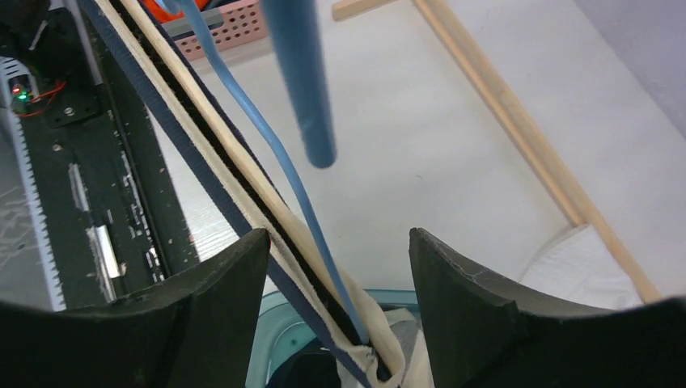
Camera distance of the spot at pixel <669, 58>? Around 49.2 centimetres.
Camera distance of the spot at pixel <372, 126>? Around 50.0 centimetres.
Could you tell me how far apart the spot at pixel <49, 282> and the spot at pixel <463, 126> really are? Around 57.5 centimetres.
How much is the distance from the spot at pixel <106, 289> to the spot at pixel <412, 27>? Around 56.5 centimetres.
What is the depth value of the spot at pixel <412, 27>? Around 55.3 centimetres.
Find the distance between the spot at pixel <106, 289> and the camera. Around 41.9 centimetres.
